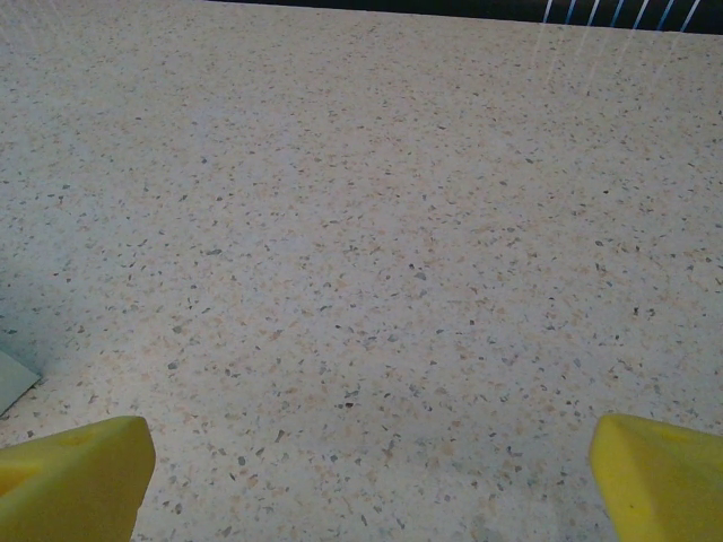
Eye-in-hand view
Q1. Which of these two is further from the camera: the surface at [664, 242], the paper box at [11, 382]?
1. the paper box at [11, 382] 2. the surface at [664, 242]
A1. 2

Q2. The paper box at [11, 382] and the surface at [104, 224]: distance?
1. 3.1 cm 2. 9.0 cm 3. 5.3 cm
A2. 2

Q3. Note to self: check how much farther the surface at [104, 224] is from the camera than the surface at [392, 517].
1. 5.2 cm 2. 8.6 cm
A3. 2

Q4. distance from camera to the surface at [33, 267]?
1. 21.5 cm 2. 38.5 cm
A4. 1

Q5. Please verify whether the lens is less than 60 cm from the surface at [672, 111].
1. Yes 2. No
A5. 1

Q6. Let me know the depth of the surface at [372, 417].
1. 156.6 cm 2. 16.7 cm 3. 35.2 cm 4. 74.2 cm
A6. 2

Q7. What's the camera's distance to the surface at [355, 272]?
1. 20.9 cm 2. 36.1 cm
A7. 1

